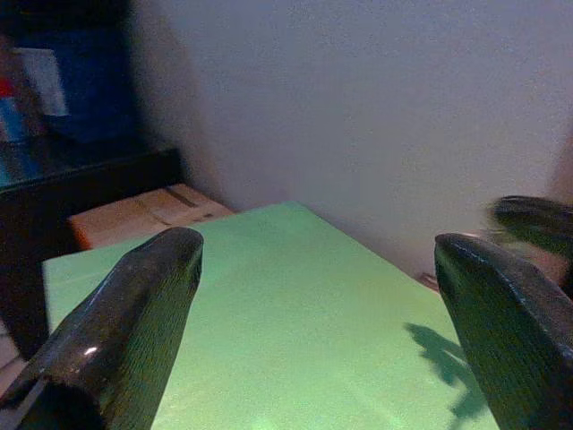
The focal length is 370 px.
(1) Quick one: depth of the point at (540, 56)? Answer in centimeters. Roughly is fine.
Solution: 37
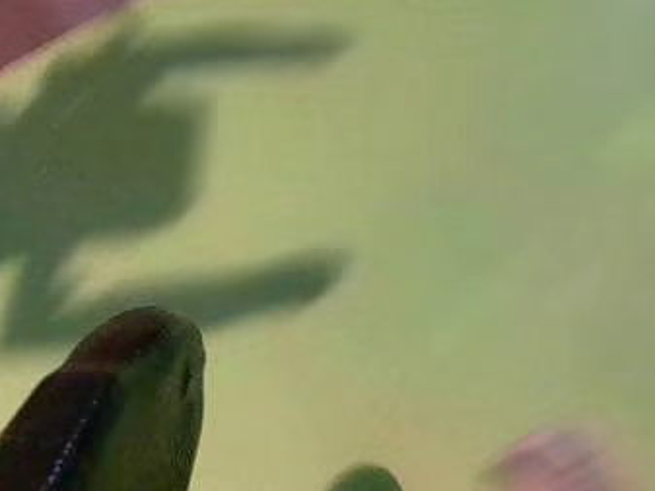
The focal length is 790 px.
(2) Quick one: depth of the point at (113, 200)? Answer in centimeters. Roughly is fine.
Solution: 18
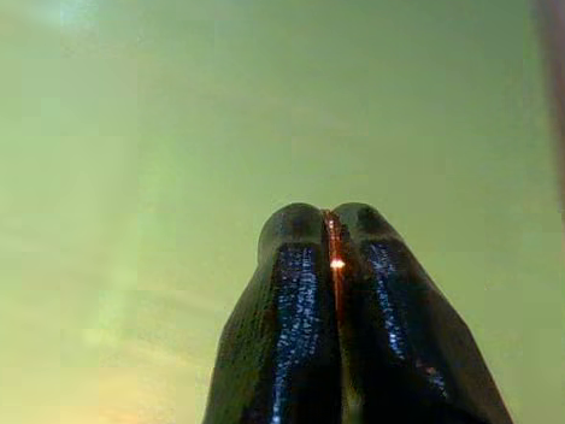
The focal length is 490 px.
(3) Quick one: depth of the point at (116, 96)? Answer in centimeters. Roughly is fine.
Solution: 23
